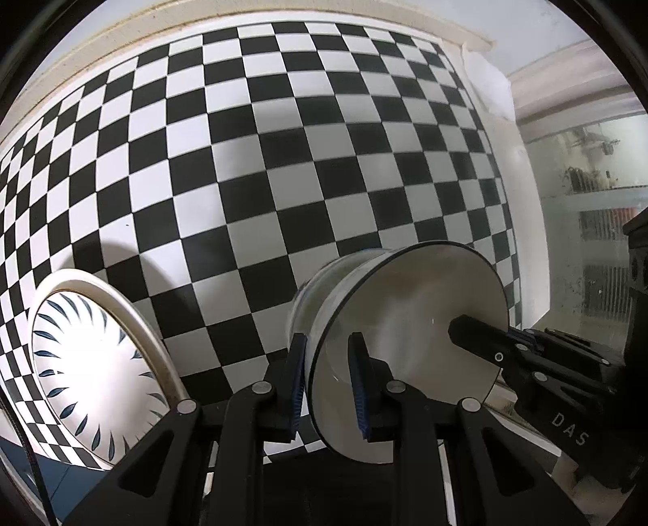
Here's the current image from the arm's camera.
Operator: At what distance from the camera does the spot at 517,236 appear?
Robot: Somewhere near 29.3 cm.
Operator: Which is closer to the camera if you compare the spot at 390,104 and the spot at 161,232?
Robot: The spot at 161,232 is closest.
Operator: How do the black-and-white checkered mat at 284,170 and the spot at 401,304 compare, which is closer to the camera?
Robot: The spot at 401,304, by the look of it.
